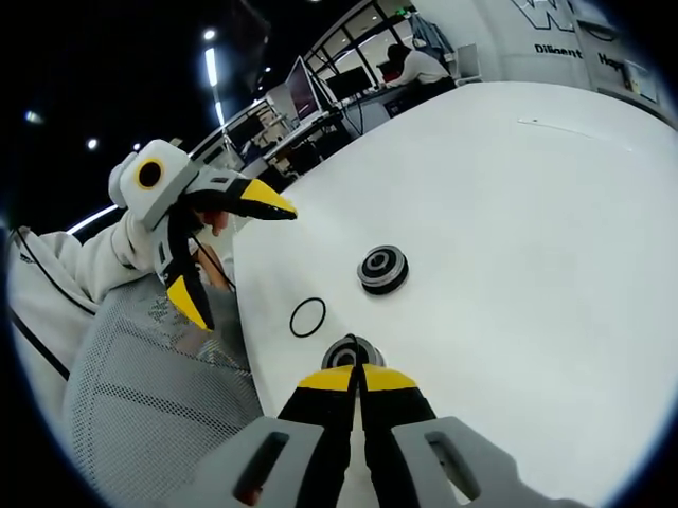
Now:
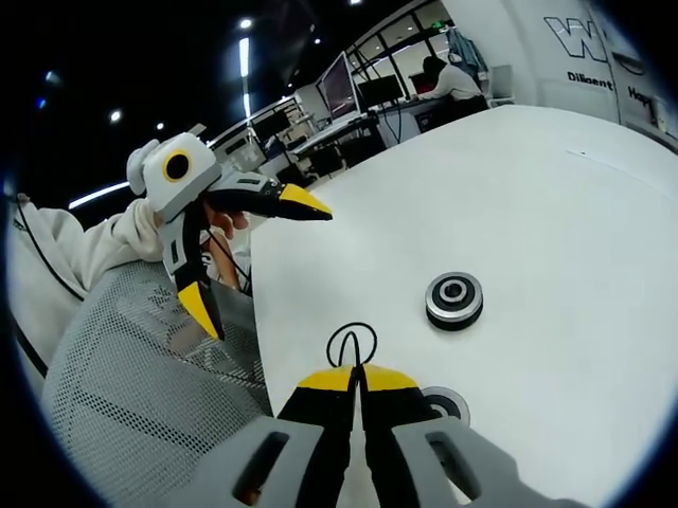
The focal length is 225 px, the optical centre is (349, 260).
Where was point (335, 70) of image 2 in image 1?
[296, 73]
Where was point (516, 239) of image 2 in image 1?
[449, 210]
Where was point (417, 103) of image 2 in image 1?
[385, 91]
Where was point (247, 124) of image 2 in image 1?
[222, 132]
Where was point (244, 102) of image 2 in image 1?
[216, 110]
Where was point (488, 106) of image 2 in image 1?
[456, 86]
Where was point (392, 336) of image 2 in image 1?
[337, 304]
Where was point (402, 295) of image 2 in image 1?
[346, 271]
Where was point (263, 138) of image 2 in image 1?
[239, 143]
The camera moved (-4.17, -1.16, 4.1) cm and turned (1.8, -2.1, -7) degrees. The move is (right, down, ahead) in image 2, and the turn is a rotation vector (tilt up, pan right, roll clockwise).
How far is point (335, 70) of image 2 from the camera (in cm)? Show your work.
In image 1: (296, 73)
Lens distortion: too large to triangulate
Depth ≈ 58.6 cm
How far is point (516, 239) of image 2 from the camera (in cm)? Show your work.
In image 1: (449, 210)
Lens distortion: too large to triangulate
Depth ≈ 16.9 cm
